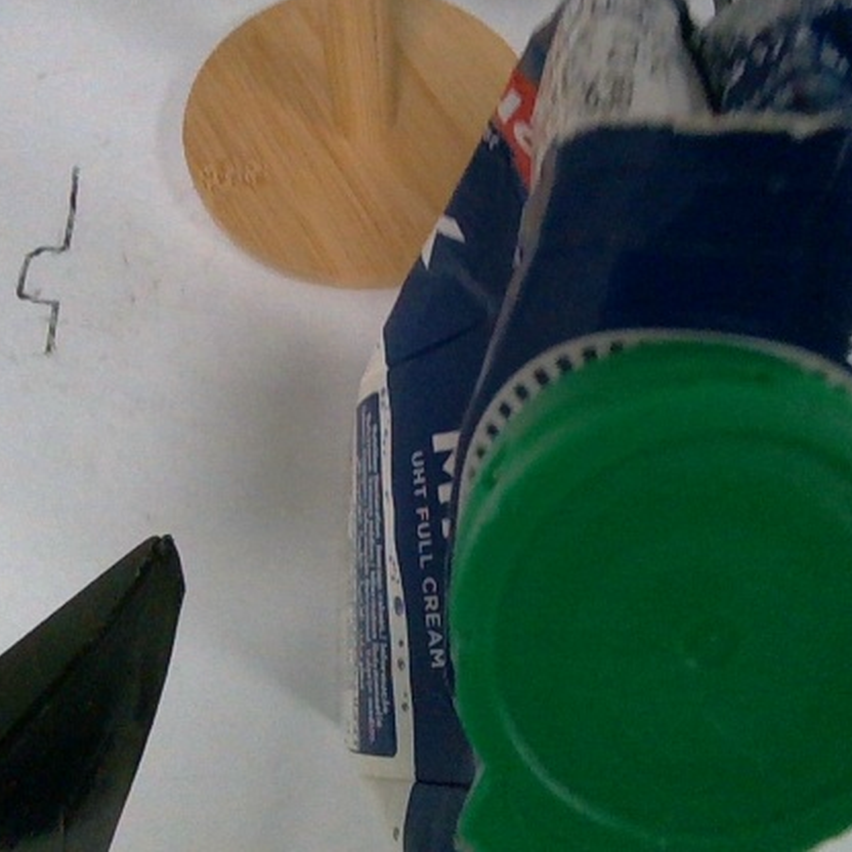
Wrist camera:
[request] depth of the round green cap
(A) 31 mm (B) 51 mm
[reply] (B) 51 mm
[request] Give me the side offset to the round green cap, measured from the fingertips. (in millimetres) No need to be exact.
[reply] Right 9 mm.
